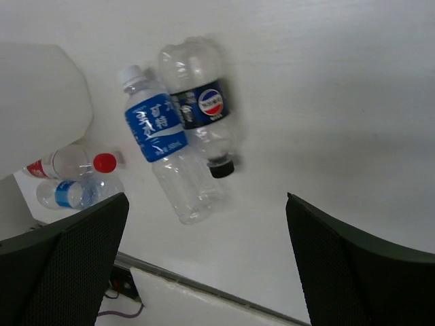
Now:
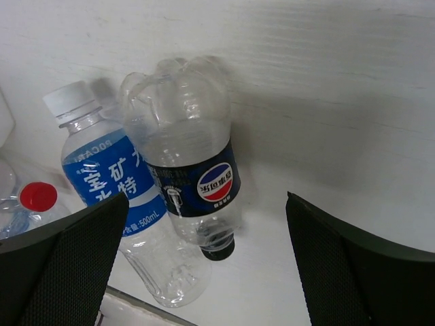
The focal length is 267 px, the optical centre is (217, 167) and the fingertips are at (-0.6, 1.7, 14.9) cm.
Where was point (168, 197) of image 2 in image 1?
[184, 115]
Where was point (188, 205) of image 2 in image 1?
[196, 118]
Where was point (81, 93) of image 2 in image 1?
[136, 70]
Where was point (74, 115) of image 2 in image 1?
[132, 82]
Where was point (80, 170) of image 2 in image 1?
[134, 111]
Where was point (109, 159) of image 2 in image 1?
[151, 104]
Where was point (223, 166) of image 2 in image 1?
[214, 91]
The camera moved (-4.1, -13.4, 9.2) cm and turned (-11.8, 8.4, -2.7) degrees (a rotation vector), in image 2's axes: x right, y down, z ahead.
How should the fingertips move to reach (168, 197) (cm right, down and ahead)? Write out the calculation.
Match in image 1: (184, 115)
Lens distortion: small
With the camera's turn undone = (184, 115) rotated by (11.8, -8.4, 2.7) degrees = (144, 49)
Parallax in y = 49 - 197 = -148 px
Pixels from centre = 49 - 167 = -118 px
Depth = (focal length * move down - pixels from centre * move ahead) / parallax = (267 * (-13.4) - (-118) * 9.2) / (-148) = (-3577.8 - (-1085.6)) / (-148) = -2492.2 / (-148) = 16.8 cm
Right of the camera = (x - centre x) * depth / focal length = (168 - 217) * 16.8 / 267 = -3.1 cm
Down from the camera = (y - centre y) * depth / focal length = (197 - 167) * 16.8 / 267 = 1.9 cm
Offset = (right, down, depth) - fingertips = (-3.1, 1.9, 16.8) - (-0.6, 1.7, 14.9) = (-2.5, 0.2, 1.9) cm
Would closing now pinch that exact spot? maybe
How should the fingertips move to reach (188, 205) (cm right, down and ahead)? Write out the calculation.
Match in image 1: (196, 118)
Lens distortion: small
With the camera's turn undone = (196, 118) rotated by (11.8, -8.4, 2.7) degrees = (157, 54)
Parallax in y = 54 - 205 = -151 px
Pixels from centre = 54 - 167 = -113 px
Depth = (focal length * move down - pixels from centre * move ahead) / parallax = (267 * (-13.4) - (-113) * 9.2) / (-151) = (-3577.8 - (-1039.6)) / (-151) = -2538.2 / (-151) = 16.8 cm
Right of the camera = (x - centre x) * depth / focal length = (188 - 217) * 16.8 / 267 = -1.8 cm
Down from the camera = (y - centre y) * depth / focal length = (205 - 167) * 16.8 / 267 = 2.4 cm
Offset = (right, down, depth) - fingertips = (-1.8, 2.4, 16.8) - (-0.6, 1.7, 14.9) = (-1.2, 0.7, 1.9) cm
Would closing now pinch that exact spot? no
